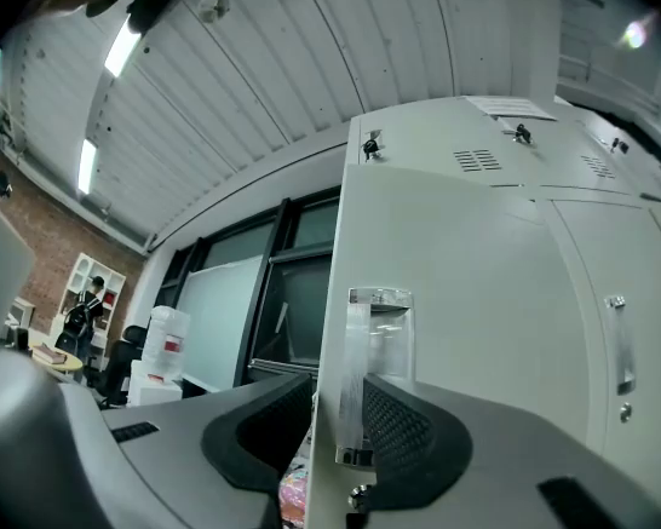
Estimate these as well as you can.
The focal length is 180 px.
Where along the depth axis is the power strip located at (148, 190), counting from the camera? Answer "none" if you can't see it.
none

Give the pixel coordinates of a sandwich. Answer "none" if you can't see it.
none

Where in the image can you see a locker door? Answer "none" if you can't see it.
(488, 297)

